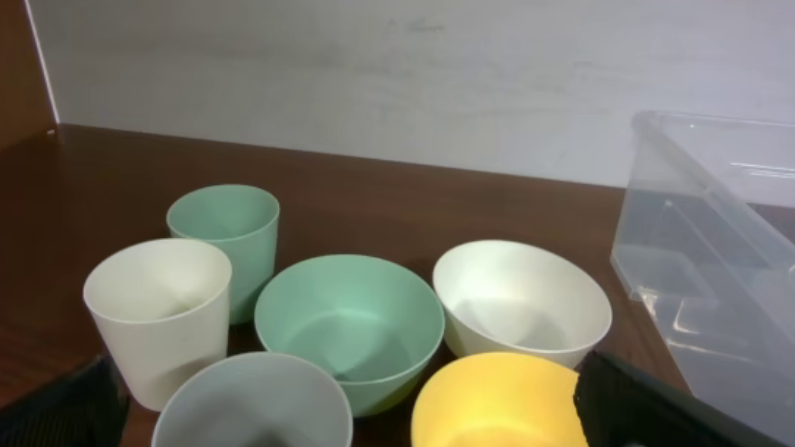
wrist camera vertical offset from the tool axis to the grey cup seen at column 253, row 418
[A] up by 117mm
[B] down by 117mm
[B] down by 117mm
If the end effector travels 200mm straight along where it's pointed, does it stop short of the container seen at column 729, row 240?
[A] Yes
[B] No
[B] No
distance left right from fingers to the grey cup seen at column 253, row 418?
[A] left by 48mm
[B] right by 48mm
[A] left by 48mm
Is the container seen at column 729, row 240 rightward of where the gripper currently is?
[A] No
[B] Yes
[B] Yes
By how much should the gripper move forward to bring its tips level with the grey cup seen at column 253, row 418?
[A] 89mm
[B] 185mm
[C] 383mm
[A] 89mm
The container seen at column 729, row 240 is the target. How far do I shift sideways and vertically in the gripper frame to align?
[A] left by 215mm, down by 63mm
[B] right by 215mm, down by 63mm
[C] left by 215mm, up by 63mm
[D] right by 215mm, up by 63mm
[B] right by 215mm, down by 63mm
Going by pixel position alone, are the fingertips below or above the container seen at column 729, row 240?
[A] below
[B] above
[A] below
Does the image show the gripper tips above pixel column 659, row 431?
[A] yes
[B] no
[A] yes
